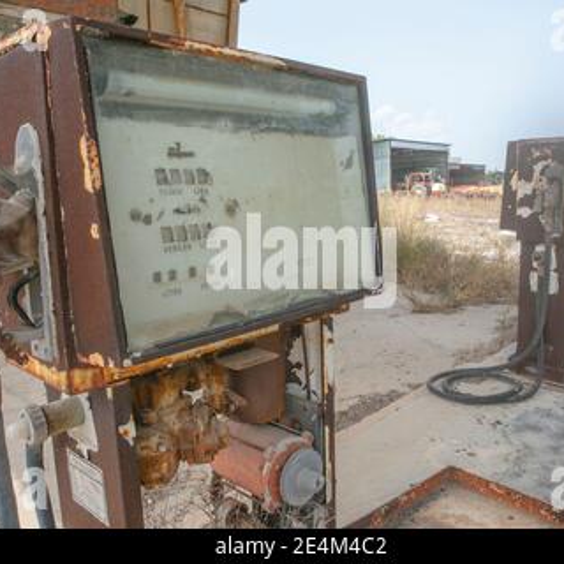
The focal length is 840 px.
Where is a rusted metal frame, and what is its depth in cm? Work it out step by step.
Location: (101, 215)
Edge pixels: (87, 22), (143, 360)
Apparent span = √((143 - 87)² + (360 - 22)²) = 343 px
True span ≈ 48.0 cm
Depth = focal length × true span / apparent span = 840 × 48.0 / 343 = 117.6 cm
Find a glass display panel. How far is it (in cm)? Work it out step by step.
Location: (233, 182)
Edge pixels: (92, 37), (318, 302)
Apparent span = √((318 - 92)² + (302 - 37)²) = 348 px
True span ≈ 56.5 cm
Depth = focal length × true span / apparent span = 840 × 56.5 / 348 = 136.4 cm
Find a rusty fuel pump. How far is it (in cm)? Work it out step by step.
Location: (143, 265)
Edge pixels: (136, 32), (221, 522)
Apparent span = √((221 - 136)² + (522 - 32)²) = 497 px
True span ≈ 78.4 cm
Depth = focal length × true span / apparent span = 840 × 78.4 / 497 = 132.5 cm
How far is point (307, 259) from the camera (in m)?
1.54
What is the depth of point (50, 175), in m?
1.20
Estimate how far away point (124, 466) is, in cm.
131.6
